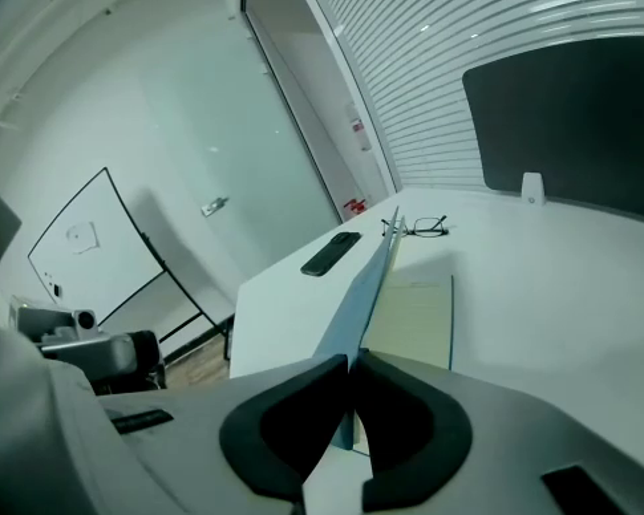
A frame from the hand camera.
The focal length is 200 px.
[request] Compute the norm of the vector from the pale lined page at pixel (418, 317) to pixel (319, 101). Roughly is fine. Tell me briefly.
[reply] Just about 1.9 m.
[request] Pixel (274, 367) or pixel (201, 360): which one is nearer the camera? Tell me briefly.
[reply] Pixel (274, 367), I think.
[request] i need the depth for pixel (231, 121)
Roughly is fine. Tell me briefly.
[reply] Its depth is about 1.2 m.
